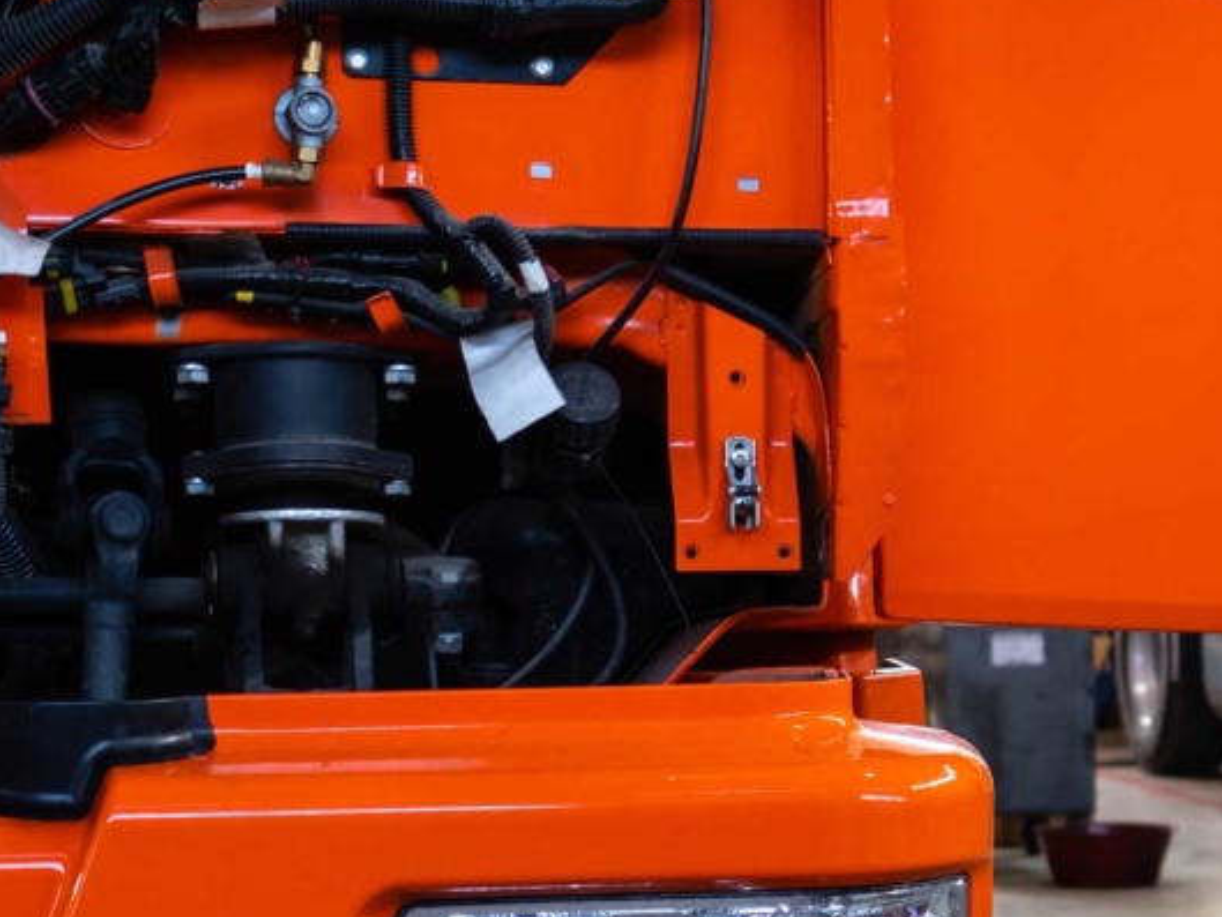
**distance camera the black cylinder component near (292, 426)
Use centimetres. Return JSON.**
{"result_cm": 303}

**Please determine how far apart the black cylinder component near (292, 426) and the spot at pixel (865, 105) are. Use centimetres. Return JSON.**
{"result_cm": 60}

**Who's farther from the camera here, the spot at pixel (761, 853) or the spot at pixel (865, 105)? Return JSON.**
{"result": "spot at pixel (865, 105)"}

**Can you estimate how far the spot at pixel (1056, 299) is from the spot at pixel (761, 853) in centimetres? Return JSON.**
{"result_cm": 81}

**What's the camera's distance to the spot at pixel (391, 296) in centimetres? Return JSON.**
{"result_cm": 304}

